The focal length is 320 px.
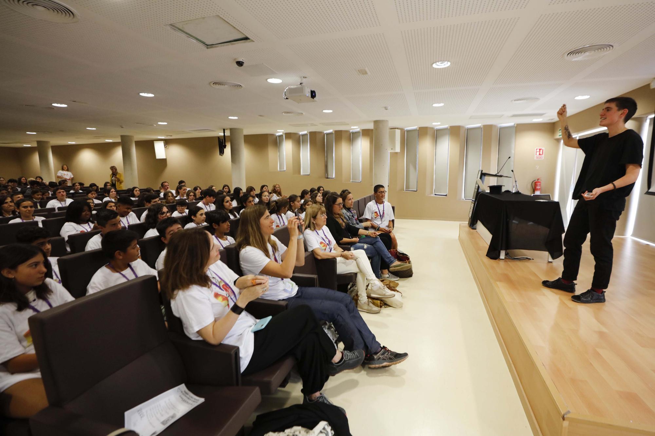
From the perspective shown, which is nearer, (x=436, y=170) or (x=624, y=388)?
(x=624, y=388)

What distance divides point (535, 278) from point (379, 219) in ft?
7.94

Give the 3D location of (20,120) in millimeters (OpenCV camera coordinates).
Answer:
(-7961, -2519, 8375)

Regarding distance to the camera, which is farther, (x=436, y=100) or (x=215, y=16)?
(x=436, y=100)

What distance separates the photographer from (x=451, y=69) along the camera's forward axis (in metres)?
4.14

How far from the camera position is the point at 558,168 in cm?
889

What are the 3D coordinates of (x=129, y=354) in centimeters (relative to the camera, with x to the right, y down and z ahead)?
(-91, 63, 149)

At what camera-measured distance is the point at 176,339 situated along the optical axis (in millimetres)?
1687

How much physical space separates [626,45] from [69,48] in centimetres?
585

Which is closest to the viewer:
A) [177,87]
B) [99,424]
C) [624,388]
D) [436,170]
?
[99,424]

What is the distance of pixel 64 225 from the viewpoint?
12.3 ft

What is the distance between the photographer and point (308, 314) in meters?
1.93

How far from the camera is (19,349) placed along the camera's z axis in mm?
1454

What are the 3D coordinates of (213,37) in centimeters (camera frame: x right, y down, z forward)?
(-111, -177, 317)

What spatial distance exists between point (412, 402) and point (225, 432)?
4.36 feet

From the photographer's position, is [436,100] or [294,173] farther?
[294,173]

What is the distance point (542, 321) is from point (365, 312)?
159 cm

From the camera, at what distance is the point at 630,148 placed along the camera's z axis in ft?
7.89

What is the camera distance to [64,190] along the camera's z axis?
6281mm

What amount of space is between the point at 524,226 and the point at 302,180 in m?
8.79

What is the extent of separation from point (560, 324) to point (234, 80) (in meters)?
4.66

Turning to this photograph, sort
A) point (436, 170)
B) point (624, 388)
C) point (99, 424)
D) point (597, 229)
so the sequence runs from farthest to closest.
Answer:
point (436, 170) > point (597, 229) > point (624, 388) > point (99, 424)

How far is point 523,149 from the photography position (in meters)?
9.15
